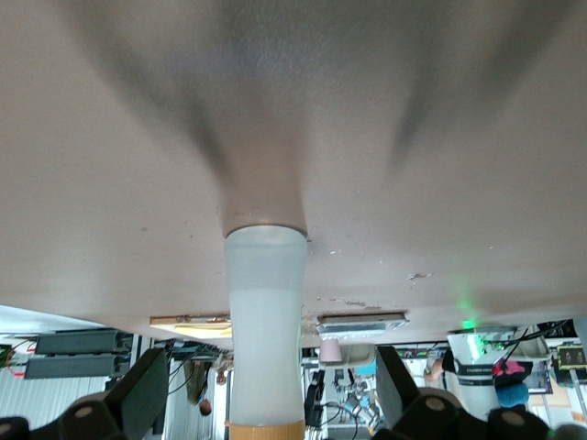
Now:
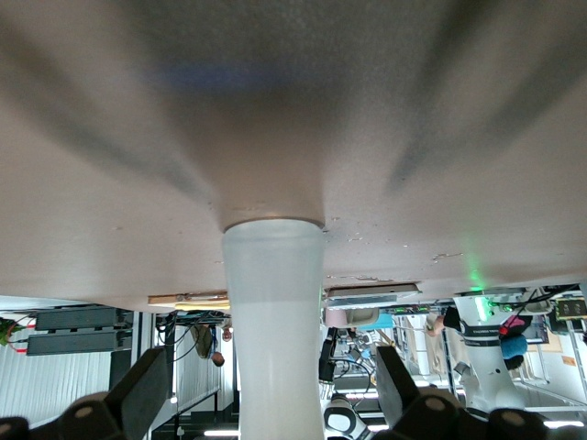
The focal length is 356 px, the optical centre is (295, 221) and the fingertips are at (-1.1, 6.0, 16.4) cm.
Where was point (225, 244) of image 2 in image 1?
[226, 247]
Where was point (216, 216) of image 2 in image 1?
[221, 221]
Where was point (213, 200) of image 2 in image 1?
[220, 203]
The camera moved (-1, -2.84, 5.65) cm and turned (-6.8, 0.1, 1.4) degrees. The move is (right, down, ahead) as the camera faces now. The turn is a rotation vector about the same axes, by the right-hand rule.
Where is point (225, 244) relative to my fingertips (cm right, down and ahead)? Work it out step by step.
In image 1: (226, 247)
Lens distortion: small
With the camera's turn undone = (226, 247) rotated by (6.8, -0.1, -1.4) degrees = (226, 206)
Disparity in y = 206 - 244 = -38 px
Pixels from centre = 206 - 221 = -15 px
Depth = (focal length * move down - pixels from centre * move ahead) / disparity = (356 * (-2.84) - (-15) * 5.65) / (-38) = (-1011.04 - (-84.75)) / (-38) = -926.29 / (-38) = 24.4 cm
Right of the camera = (x - centre x) * depth / focal length = (225 - 295) * 24.4 / 356 = -4.8 cm
Down from the camera = (y - centre y) * depth / focal length = (244 - 221) * 24.4 / 356 = 1.6 cm
From the fingertips = (right, down, depth) - fingertips = (-4.8, 1.6, 24.4) - (-1.1, 6.0, 16.4) = (-3.7, -4.4, 8.0) cm
Would closing now pinch that exact spot? no
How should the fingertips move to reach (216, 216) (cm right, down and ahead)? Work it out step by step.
In image 1: (221, 221)
Lens distortion: small
With the camera's turn undone = (221, 221) rotated by (6.8, -0.1, -1.4) degrees = (219, 180)
Disparity in y = 180 - 216 = -36 px
Pixels from centre = 180 - 221 = -41 px
Depth = (focal length * move down - pixels from centre * move ahead) / disparity = (356 * (-2.84) - (-41) * 5.65) / (-36) = (-1011.04 - (-231.65)) / (-36) = -779.39 / (-36) = 21.6 cm
Right of the camera = (x - centre x) * depth / focal length = (216 - 295) * 21.6 / 356 = -4.8 cm
Down from the camera = (y - centre y) * depth / focal length = (216 - 221) * 21.6 / 356 = -0.3 cm
From the fingertips = (right, down, depth) - fingertips = (-4.8, -0.3, 21.6) - (-1.1, 6.0, 16.4) = (-3.7, -6.3, 5.2) cm
Would closing now pinch that exact spot? no
